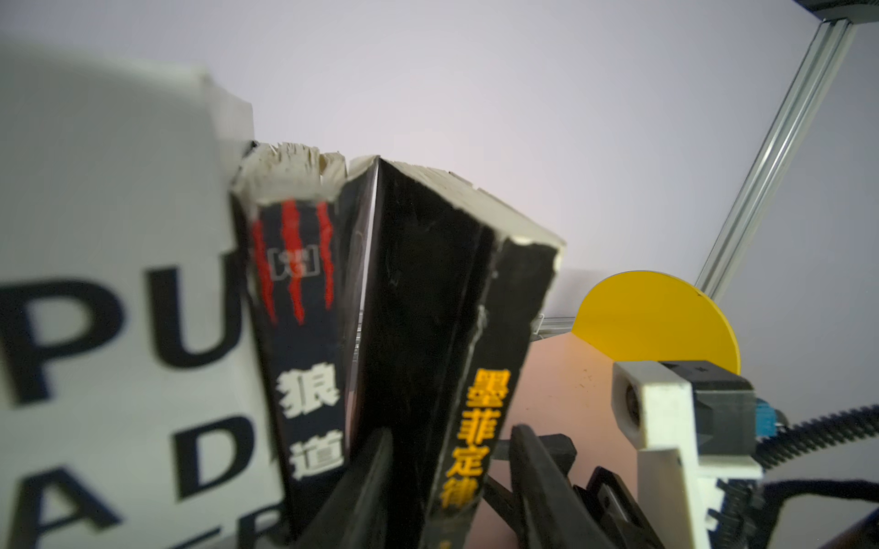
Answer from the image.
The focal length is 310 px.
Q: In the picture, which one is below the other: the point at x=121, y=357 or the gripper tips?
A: In the picture, the gripper tips are below the point at x=121, y=357.
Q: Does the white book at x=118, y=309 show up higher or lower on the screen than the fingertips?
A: In the photo, the white book at x=118, y=309 appears higher than the fingertips.
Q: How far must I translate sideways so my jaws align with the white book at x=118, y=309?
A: Approximately 45 mm left.
